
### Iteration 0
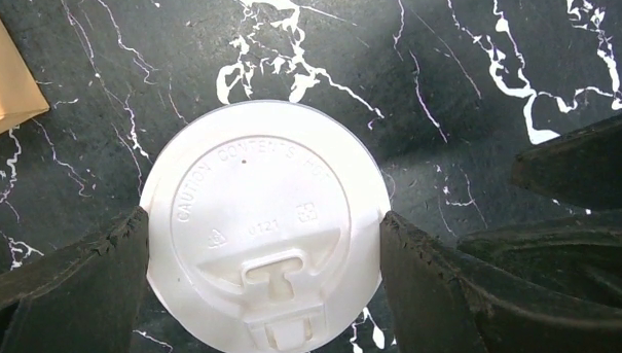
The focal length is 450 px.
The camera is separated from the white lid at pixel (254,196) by 14.4 centimetres.
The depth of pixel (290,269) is 14.8 centimetres.
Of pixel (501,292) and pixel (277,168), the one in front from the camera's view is pixel (501,292).
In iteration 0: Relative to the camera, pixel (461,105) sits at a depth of 25.1 centimetres.

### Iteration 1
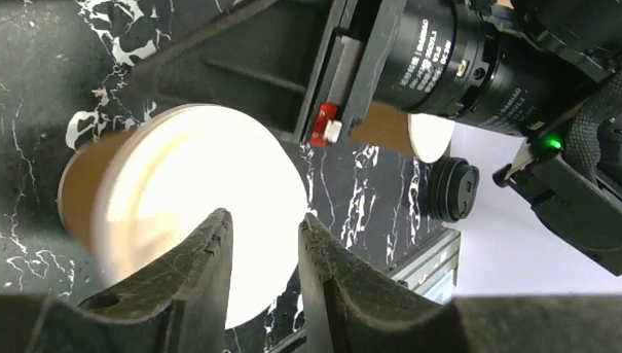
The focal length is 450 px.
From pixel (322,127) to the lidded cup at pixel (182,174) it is 7.0 centimetres.
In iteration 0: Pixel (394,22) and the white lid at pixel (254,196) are 14.2 centimetres apart.
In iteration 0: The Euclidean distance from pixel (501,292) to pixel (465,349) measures 1.2 centimetres.
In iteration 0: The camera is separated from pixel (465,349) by 8.4 centimetres.
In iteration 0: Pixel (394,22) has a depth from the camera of 23.7 centimetres.
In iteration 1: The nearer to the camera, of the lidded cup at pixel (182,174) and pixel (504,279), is the lidded cup at pixel (182,174).
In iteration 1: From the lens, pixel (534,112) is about 22.5 centimetres away.
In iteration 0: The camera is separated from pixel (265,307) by 14.7 centimetres.
